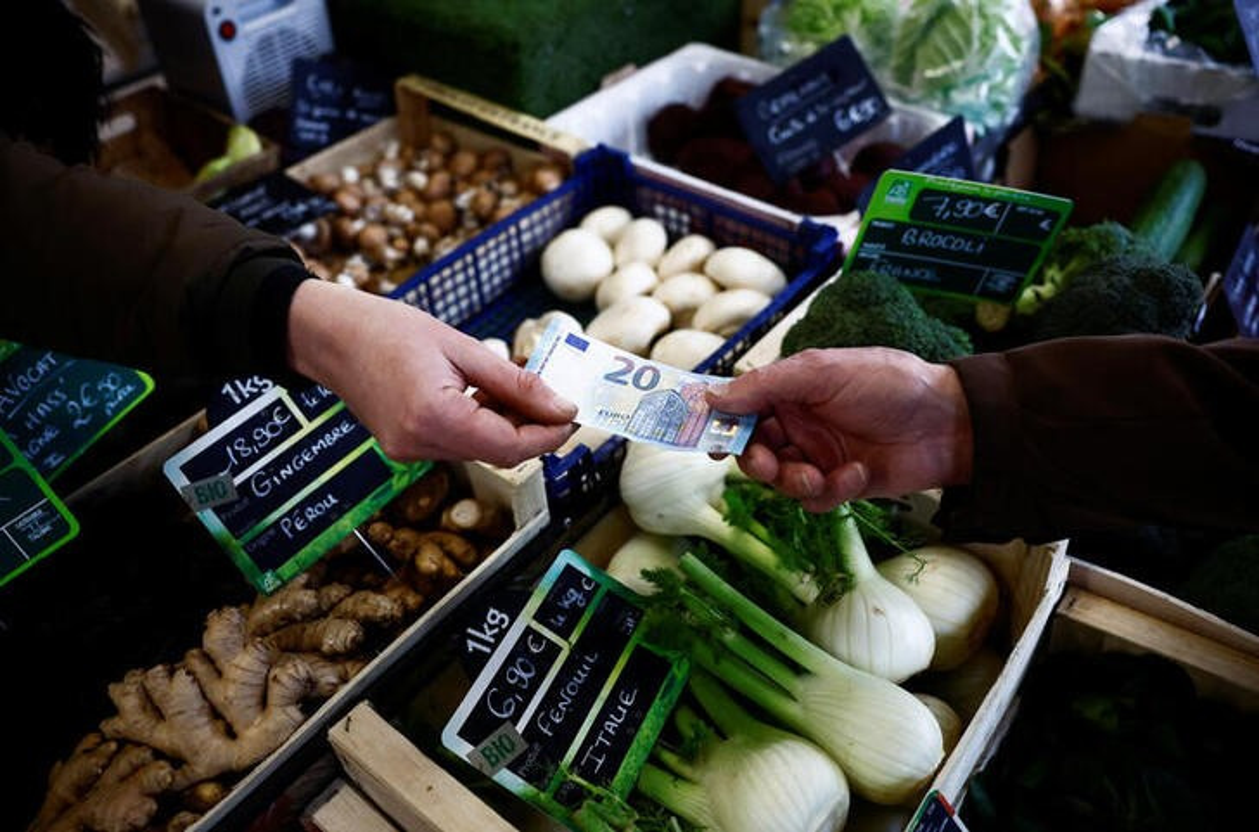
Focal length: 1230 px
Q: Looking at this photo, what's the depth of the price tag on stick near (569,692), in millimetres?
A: ~651 mm
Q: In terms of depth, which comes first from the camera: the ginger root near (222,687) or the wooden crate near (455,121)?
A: the ginger root
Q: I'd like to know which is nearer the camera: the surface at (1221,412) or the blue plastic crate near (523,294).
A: the surface at (1221,412)
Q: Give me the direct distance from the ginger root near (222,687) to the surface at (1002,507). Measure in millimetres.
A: ~425 mm
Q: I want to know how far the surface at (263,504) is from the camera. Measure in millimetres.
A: ~672 mm
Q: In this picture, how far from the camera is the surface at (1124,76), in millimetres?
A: ~1130 mm
